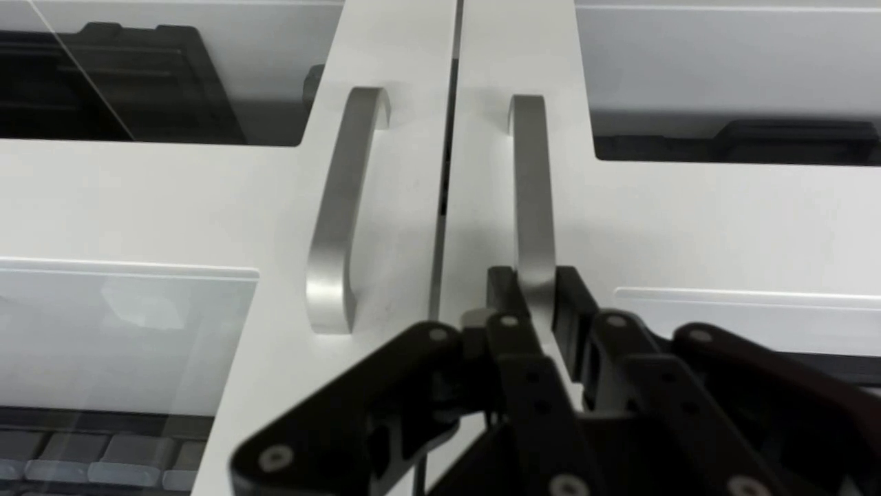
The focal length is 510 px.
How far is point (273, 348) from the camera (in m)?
0.173
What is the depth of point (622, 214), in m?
0.200
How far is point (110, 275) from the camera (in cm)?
20.2
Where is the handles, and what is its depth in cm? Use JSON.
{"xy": [533, 179], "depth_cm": 18.2}
